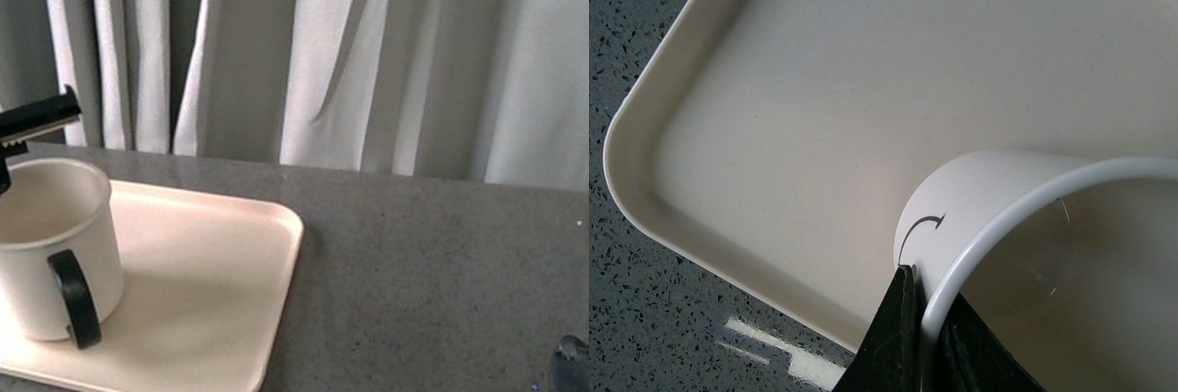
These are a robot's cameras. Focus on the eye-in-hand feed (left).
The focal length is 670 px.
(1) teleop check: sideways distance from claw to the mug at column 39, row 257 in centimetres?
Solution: 11.1cm left
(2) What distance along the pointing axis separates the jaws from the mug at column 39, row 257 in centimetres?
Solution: 23.6cm
